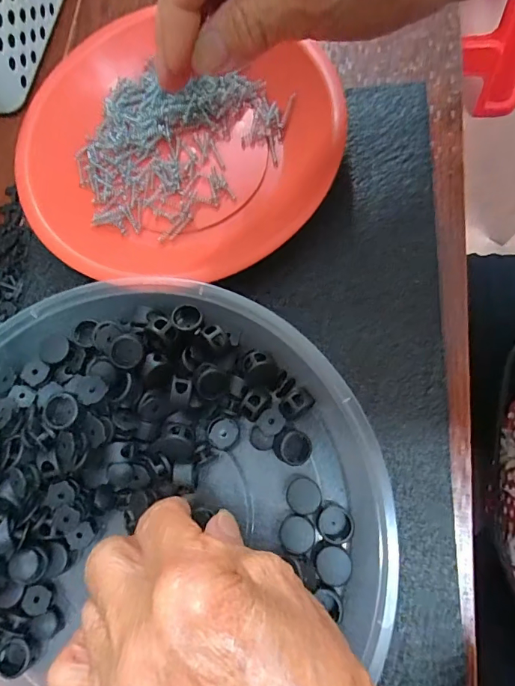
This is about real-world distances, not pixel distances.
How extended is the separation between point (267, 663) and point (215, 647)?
0.016 metres

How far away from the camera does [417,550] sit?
0.213 meters

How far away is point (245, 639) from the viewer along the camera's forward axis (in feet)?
0.422

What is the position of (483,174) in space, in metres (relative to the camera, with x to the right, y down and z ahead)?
(0.432, -0.324, 0.849)

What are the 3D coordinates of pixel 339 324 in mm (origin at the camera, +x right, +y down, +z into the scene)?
(46, -11, 247)

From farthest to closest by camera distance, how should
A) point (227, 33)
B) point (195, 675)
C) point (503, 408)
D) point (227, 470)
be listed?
point (503, 408) → point (227, 470) → point (227, 33) → point (195, 675)

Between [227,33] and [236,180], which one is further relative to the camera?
[236,180]

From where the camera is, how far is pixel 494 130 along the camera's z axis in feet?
2.697

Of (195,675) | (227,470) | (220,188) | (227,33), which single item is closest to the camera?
(195,675)

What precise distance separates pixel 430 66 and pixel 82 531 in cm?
35.3

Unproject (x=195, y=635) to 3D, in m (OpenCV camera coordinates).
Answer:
(-0.018, 0.083, 0.126)

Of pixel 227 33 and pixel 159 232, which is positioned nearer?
pixel 227 33

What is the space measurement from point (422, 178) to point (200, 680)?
26.2 centimetres

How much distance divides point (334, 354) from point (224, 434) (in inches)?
2.91

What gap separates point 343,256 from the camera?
0.255 meters

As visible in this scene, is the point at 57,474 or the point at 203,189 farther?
the point at 203,189

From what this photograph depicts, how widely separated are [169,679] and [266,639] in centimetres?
2.9

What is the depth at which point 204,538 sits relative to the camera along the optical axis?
0.151 m

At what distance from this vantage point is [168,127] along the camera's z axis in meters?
0.279

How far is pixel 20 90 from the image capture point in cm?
30.8

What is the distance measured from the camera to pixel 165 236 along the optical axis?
268 mm

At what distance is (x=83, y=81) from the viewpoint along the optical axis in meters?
0.278

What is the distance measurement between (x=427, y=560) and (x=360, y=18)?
0.780 feet
